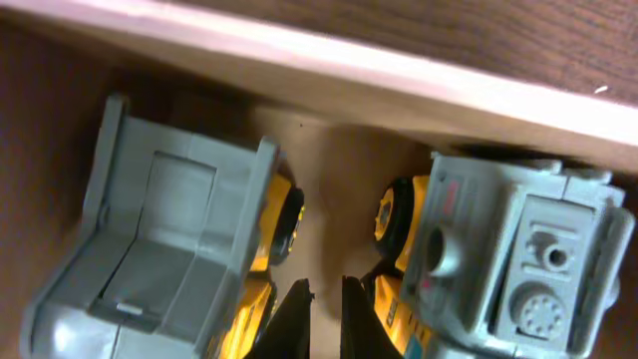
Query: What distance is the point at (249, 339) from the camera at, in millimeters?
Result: Depth: 114 millimeters.
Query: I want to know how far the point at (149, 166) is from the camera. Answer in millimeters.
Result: Depth: 86 millimeters.
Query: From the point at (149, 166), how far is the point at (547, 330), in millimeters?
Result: Somewhere around 109 millimeters.
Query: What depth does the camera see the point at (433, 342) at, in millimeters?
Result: 89 millimeters, roughly.
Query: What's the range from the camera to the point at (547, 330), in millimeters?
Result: The camera is 78 millimeters from the point at (547, 330).
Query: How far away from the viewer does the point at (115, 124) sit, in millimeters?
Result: The point at (115, 124) sits about 84 millimeters away.
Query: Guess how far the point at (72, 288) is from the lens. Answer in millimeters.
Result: Its depth is about 78 millimeters.
